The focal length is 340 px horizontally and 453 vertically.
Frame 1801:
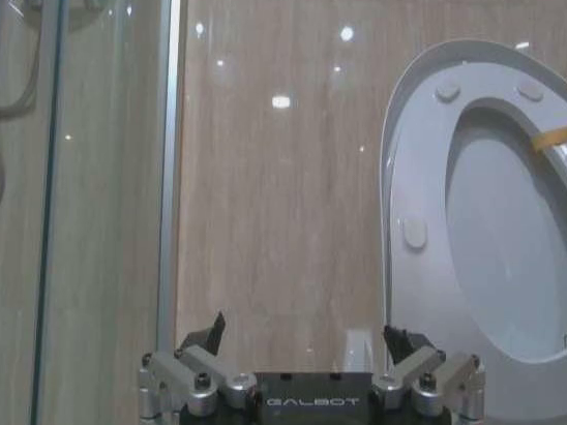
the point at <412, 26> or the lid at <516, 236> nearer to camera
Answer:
lid at <516, 236>
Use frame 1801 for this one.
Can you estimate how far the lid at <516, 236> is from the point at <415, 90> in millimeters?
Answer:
236
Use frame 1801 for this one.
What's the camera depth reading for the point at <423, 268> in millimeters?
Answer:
431
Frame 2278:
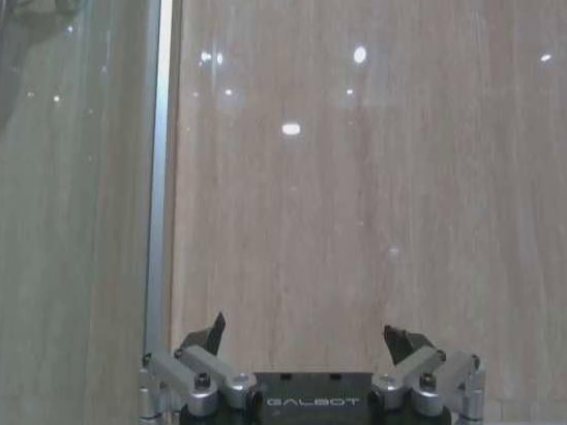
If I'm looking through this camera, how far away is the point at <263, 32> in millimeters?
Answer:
641
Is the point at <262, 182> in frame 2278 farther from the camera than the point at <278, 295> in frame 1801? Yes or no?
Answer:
no
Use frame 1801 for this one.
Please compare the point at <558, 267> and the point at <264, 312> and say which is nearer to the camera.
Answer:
point at <558, 267>
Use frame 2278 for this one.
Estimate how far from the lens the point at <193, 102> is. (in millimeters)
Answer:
616
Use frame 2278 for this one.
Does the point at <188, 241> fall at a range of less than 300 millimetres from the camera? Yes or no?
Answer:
no
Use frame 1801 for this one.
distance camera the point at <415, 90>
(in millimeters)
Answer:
561
